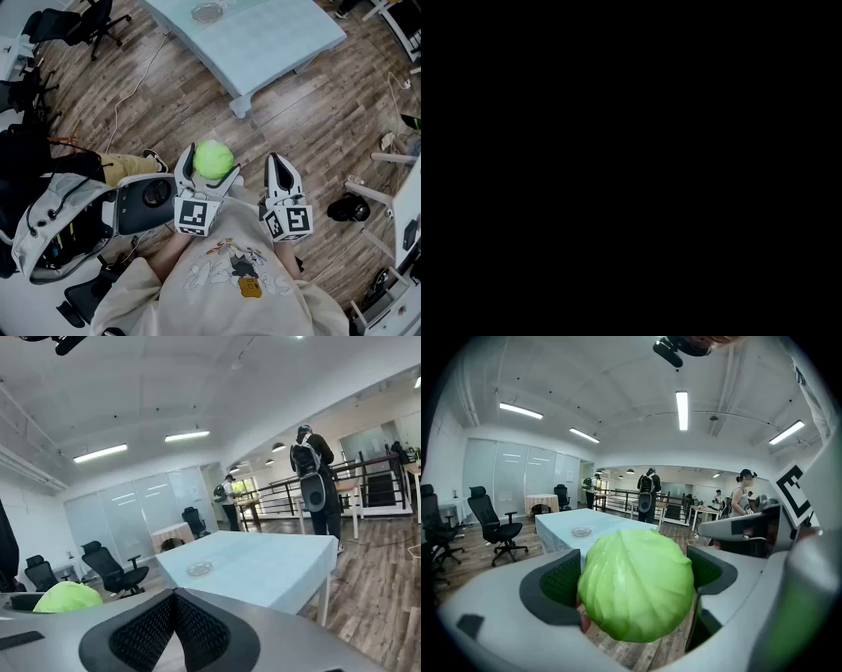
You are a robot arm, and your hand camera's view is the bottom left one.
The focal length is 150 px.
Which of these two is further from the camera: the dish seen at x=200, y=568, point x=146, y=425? point x=146, y=425
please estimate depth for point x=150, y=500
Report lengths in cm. 395.4 cm
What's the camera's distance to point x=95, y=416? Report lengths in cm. 237.9 cm
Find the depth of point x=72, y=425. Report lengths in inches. 85.5 in
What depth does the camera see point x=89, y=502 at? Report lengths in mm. 3158 mm
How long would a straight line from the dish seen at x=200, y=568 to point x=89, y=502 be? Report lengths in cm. 398.3 cm
